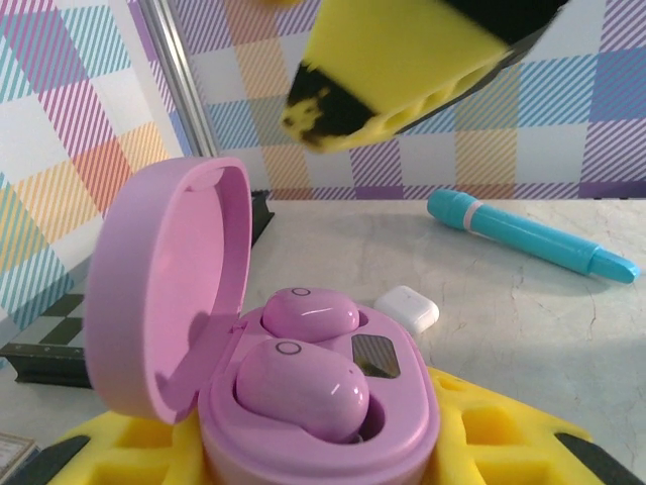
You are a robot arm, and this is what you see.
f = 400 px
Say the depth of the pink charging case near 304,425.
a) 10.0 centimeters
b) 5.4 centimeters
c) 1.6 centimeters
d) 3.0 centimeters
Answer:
b) 5.4 centimeters
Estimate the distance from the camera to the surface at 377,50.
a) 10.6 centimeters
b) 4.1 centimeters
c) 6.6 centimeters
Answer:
a) 10.6 centimeters
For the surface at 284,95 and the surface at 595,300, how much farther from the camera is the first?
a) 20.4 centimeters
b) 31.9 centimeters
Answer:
b) 31.9 centimeters
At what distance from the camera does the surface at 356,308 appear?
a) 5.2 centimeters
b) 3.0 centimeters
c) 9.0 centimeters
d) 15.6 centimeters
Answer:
c) 9.0 centimeters
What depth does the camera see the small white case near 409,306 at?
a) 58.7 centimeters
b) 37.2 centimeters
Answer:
b) 37.2 centimeters
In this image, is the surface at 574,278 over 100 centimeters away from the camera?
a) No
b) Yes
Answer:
a) No
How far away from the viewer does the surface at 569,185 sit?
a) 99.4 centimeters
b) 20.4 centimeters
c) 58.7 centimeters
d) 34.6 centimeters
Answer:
c) 58.7 centimeters
